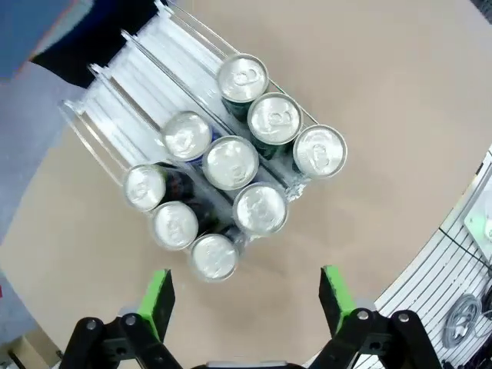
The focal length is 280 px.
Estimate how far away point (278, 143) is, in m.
0.256
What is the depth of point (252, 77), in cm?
25.7
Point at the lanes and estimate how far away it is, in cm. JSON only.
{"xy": [153, 62], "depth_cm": 40.2}
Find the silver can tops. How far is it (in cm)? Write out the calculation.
Location: (231, 162)
Edges: (214, 186), (247, 140)
Size in pixels = √((247 - 214)² + (186 - 140)²) = 57 px
True size ≈ 5.3 cm
Distance from the camera = focal length × true size / size in pixels = 280 × 5.3 / 57 = 26.0 cm
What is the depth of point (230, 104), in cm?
28.1
